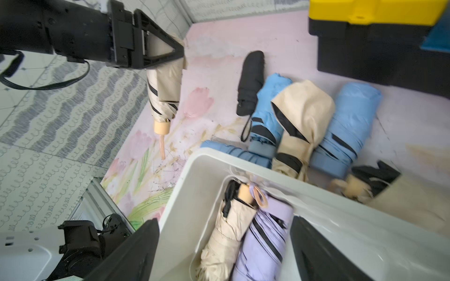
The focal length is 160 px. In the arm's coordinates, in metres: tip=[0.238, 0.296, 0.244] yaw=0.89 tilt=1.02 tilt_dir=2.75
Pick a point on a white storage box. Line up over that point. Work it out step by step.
White storage box: pixel (369, 248)
Going straight down, the gripper lands at: (274, 227)
Gap right in the image ≈ 0.123 m
Gap up in the image ≈ -0.023 m
Image right, in the arm's axes = (cos(yaw), sin(yaw)) = (cos(0.89), sin(0.89)) = (0.629, 0.777)
Image up, in the arm's axes = (-sin(yaw), cos(yaw)) = (-0.777, 0.629)
Move = gap right · image right + gap up · image up = 0.123 · (0.629, 0.777) + (-0.023) · (-0.777, 0.629) = (0.095, 0.081) m
New position = tip + move = (0.238, 0.296) + (0.095, 0.081) = (0.333, 0.377) m
Length of the move = √(0.095² + 0.081²) = 0.125 m
Lined up already (within 0.02 m)? 0.125 ≥ 0.02, so no
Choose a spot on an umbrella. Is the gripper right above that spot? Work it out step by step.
Umbrella: pixel (303, 105)
Going straight down, the gripper lands at: (274, 227)
Gap right in the image ≈ 0.074 m
Gap up in the image ≈ 0.150 m
Image right, in the arm's axes = (cos(yaw), sin(yaw)) = (cos(0.89), sin(0.89)) = (0.629, 0.777)
Image up, in the arm's axes = (-sin(yaw), cos(yaw)) = (-0.777, 0.629)
Move = gap right · image right + gap up · image up = 0.074 · (0.629, 0.777) + 0.150 · (-0.777, 0.629) = (-0.070, 0.152) m
New position = tip + move = (0.238, 0.296) + (-0.070, 0.152) = (0.168, 0.448) m
Length of the move = √((-0.070)² + 0.152²) = 0.167 m
Lined up (within 0.02 m)? 0.167 ≥ 0.02, so no
